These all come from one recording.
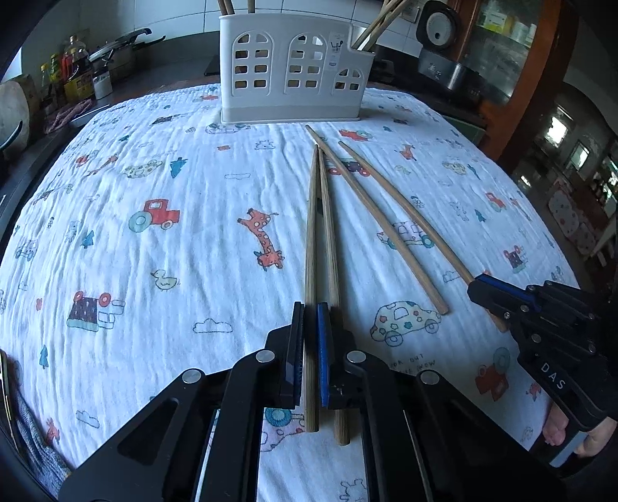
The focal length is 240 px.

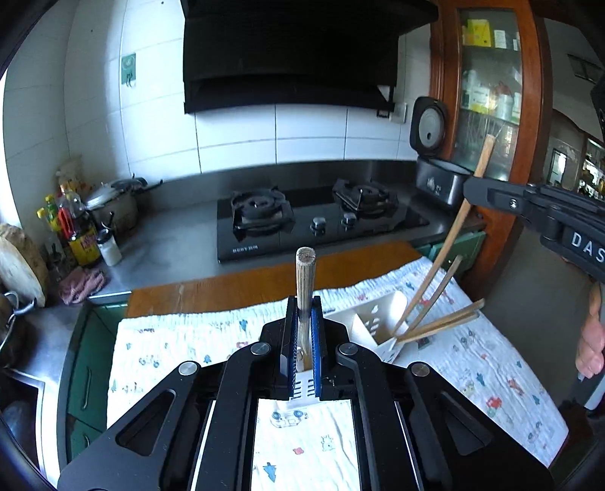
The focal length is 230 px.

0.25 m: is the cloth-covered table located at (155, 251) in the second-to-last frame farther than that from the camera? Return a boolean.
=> False
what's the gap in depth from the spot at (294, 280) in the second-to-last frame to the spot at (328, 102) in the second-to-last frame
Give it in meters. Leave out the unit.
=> 0.123
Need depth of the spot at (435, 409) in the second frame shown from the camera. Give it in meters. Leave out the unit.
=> 0.047
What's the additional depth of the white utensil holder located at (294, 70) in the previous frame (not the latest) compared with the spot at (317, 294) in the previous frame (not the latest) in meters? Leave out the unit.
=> 0.078
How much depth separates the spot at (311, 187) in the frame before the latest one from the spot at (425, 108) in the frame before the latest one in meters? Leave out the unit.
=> 0.259
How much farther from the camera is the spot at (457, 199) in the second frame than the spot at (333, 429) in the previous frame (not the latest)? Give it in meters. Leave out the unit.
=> 0.731
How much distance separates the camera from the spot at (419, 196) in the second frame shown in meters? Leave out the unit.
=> 1.010
